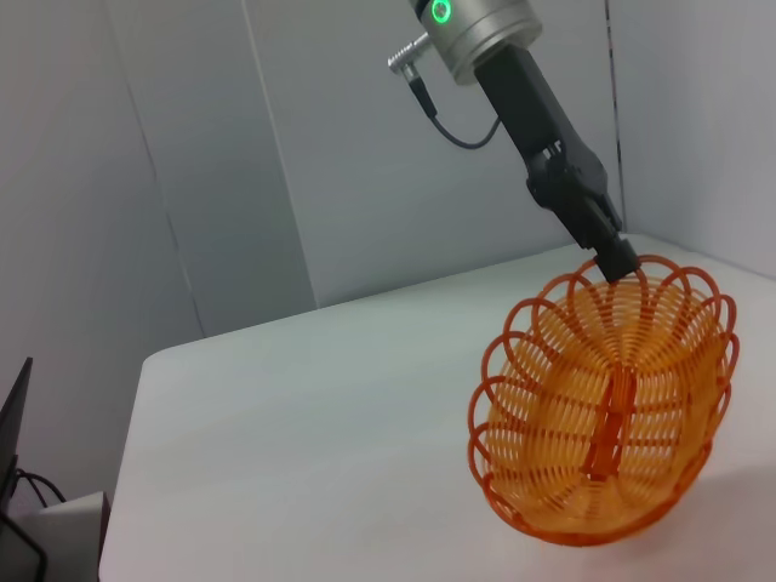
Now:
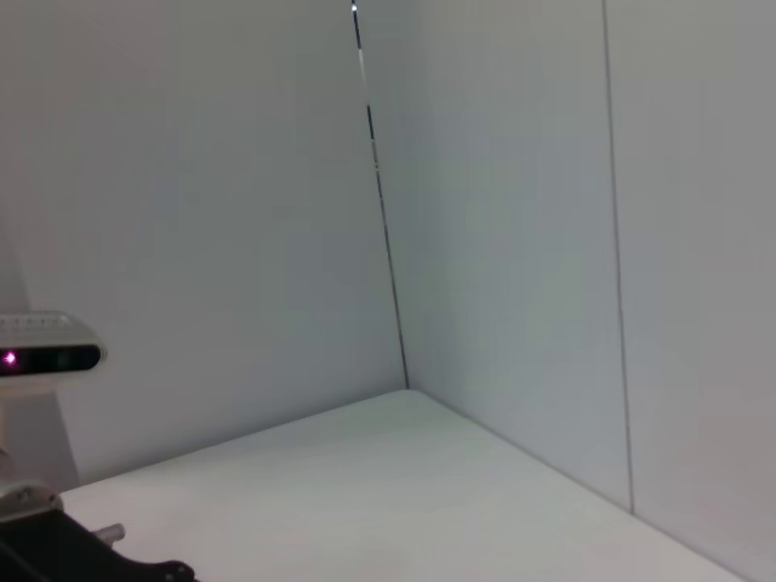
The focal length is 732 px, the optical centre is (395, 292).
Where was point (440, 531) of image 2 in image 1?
hidden
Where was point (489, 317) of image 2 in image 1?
[734, 133]
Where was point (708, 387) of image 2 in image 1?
out of view
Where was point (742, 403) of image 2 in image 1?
out of view
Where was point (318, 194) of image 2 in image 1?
[541, 22]
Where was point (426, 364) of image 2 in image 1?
[648, 202]
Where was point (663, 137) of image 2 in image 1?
out of view
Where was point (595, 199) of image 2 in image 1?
out of view
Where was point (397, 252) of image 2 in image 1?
[621, 83]
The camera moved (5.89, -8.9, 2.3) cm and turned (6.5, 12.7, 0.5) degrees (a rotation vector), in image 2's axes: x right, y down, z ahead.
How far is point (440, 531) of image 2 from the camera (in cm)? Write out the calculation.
Match in image 1: hidden, so can't triangulate
Depth by eye ≈ 60.4 cm
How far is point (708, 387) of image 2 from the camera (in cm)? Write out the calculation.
Match in image 1: out of view, so can't triangulate
Depth by eye ≈ 48.4 cm
